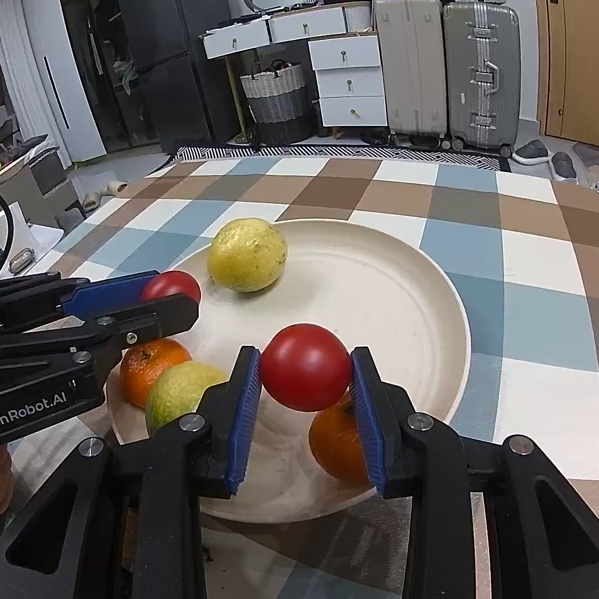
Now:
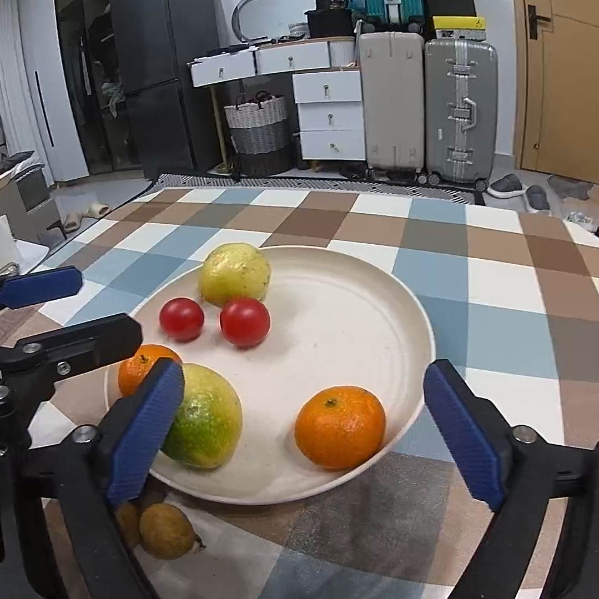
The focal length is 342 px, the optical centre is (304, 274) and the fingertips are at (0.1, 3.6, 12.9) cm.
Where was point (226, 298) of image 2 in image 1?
[237, 280]
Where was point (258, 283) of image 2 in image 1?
[272, 263]
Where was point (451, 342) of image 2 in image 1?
[486, 327]
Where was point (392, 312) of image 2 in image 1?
[421, 293]
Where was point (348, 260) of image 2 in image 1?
[372, 233]
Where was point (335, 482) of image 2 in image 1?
[358, 498]
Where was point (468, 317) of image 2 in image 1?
[504, 298]
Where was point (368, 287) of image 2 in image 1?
[394, 264]
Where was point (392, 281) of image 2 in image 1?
[420, 257]
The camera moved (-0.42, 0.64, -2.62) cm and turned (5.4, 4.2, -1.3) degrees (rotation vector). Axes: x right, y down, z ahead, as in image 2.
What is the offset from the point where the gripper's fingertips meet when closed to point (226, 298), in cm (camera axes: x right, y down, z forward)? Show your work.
Same point in image 1: (237, 280)
Lens distortion: small
Without the rotation = (237, 280) rotated by (-5.4, -4.2, 1.3) degrees = (210, 311)
Disparity in x = 210 - 226 = -16 px
Pixels from centre = 210 - 304 = -94 px
Depth = (focal length * move right - pixels from centre * move ahead) / disparity = (342 * (-0.42) - (-94) * (-2.62)) / (-16) = (-143.64 - 246.28) / (-16) = -389.92 / (-16) = 24.4 cm
Right of the camera = (x - centre x) * depth / focal length = (226 - 304) * 24.4 / 342 = -5.6 cm
Down from the camera = (y - centre y) * depth / focal length = (298 - 274) * 24.4 / 342 = 1.7 cm
From the fingertips = (right, down, depth) - fingertips = (-5.6, 1.7, 24.4) - (0.1, 3.6, 12.9) = (-5.7, -1.9, 11.5) cm
Would the fingertips close on that exact spot? no
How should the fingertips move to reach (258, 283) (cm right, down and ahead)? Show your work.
Same point in image 1: (272, 263)
Lens distortion: small
Without the rotation = (272, 263) rotated by (-5.4, -4.2, 1.3) degrees = (246, 294)
Disparity in x = 246 - 258 = -12 px
Pixels from centre = 246 - 304 = -58 px
Depth = (focal length * move right - pixels from centre * move ahead) / disparity = (342 * (-0.42) - (-58) * (-2.62)) / (-12) = (-143.64 - 151.96) / (-12) = -295.6 / (-12) = 24.6 cm
Right of the camera = (x - centre x) * depth / focal length = (258 - 304) * 24.6 / 342 = -3.3 cm
Down from the camera = (y - centre y) * depth / focal length = (283 - 274) * 24.6 / 342 = 0.6 cm
From the fingertips = (right, down, depth) - fingertips = (-3.3, 0.6, 24.6) - (0.1, 3.6, 12.9) = (-3.4, -3.0, 11.7) cm
Would the fingertips close on that exact spot? no
